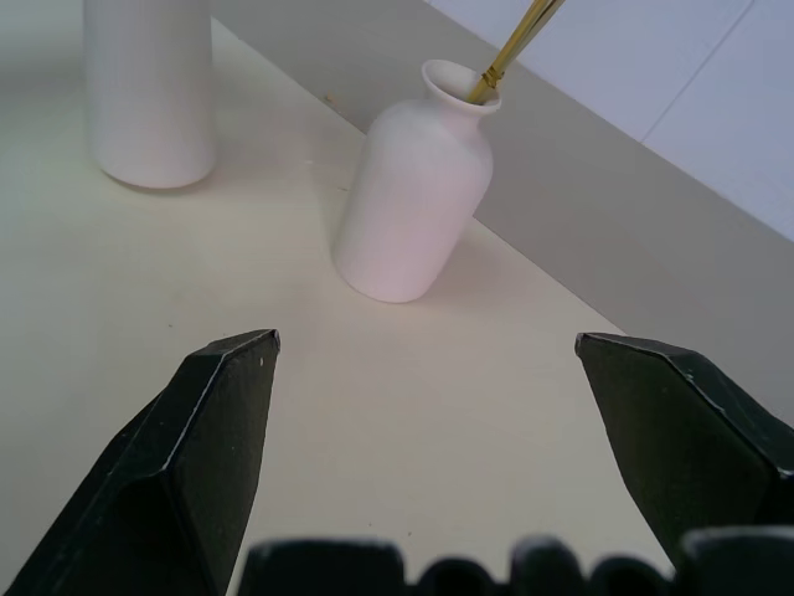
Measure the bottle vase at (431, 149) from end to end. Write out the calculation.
Physical size: about 14.7 cm
Endpoints: (368, 294), (467, 69)
Size in the image = sqrt((467 - 368)^2 + (294 - 69)^2) = 246 px
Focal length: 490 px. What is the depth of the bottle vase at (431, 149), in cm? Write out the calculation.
Depth = focal length * physical size / size in the image = 490 * 14.7 / 246 = 29.3 cm
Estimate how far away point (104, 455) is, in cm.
6.0
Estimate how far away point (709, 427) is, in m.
0.07
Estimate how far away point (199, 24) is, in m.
0.27
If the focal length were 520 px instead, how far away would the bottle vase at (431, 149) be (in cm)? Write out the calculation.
Depth = focal length * physical size / size in the image = 520 * 14.7 / 246 = 31.1 cm
